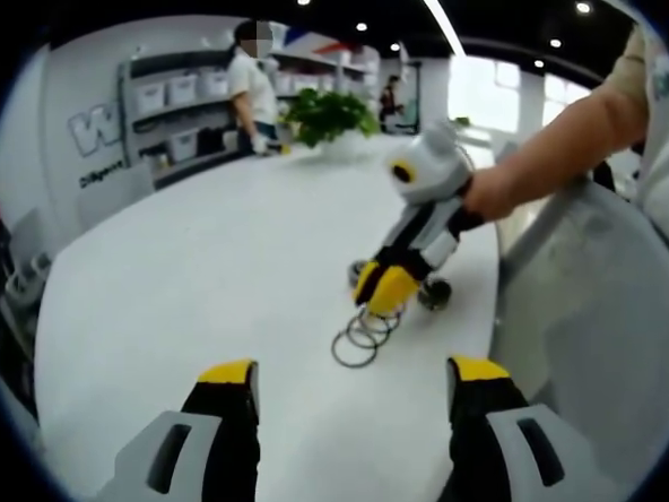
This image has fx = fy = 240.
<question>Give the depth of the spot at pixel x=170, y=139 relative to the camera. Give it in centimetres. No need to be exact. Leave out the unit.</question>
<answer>170</answer>
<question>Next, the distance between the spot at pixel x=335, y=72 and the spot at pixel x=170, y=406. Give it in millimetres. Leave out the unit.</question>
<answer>3882</answer>
